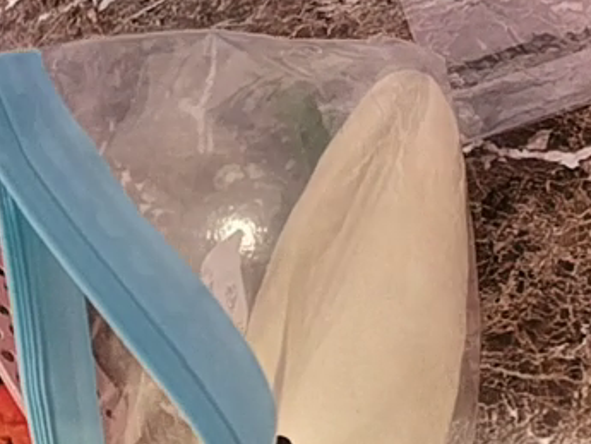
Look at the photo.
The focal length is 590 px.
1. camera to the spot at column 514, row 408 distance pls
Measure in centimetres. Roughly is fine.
Its depth is about 25 cm.
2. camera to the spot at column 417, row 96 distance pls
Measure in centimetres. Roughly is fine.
Its depth is about 23 cm.
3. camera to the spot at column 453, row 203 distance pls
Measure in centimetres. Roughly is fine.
Its depth is about 23 cm.
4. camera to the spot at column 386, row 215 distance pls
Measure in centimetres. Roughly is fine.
Its depth is about 21 cm.
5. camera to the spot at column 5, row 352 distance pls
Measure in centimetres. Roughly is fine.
Its depth is about 26 cm.
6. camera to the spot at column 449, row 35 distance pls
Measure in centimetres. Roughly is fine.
Its depth is about 27 cm.
